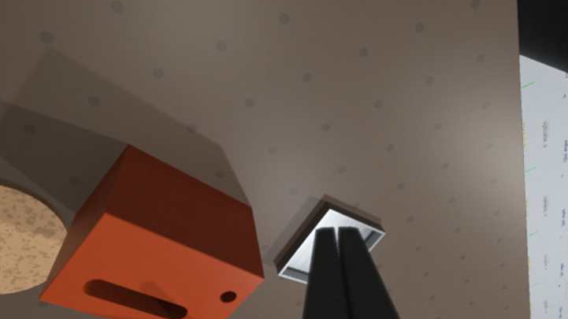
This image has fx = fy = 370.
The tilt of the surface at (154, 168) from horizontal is 90°.
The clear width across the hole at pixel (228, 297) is 0.4 inches.
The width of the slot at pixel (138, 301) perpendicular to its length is 0.5 inches.
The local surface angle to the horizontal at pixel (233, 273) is 0°.
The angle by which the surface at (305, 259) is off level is 0°.
